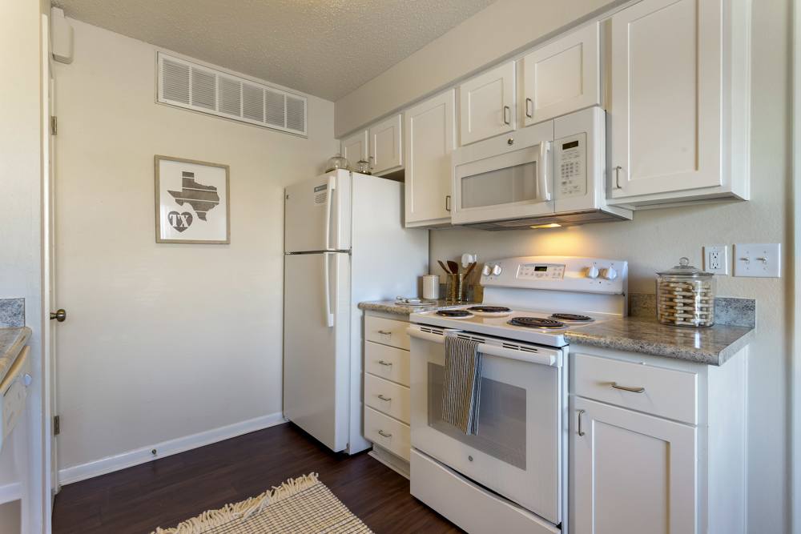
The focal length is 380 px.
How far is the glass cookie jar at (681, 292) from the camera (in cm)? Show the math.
Edge pixels: (685, 257), (685, 326)
True size: about 26.2 cm
Size in the image = 326 - 257 = 69 px
Depth = focal length * true size / size in the image = 380 * 26.2 / 69 = 144.3 cm
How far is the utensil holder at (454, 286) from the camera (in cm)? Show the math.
Edge pixels: (456, 273), (455, 303)
True size: about 19.6 cm
Size in the image = sqrt((456 - 455)^2 + (303 - 273)^2) = 30 px
Depth = focal length * true size / size in the image = 380 * 19.6 / 30 = 248.3 cm
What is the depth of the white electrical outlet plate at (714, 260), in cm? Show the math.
Edge pixels: (715, 245), (715, 275)
True size: about 11.9 cm
Size in the image = 275 - 245 = 30 px
Depth = focal length * true size / size in the image = 380 * 11.9 / 30 = 150.7 cm
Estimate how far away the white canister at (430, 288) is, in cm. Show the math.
Edge pixels: (430, 274), (430, 300)
True size: about 17.2 cm
Size in the image = 300 - 274 = 26 px
Depth = focal length * true size / size in the image = 380 * 17.2 / 26 = 251.4 cm
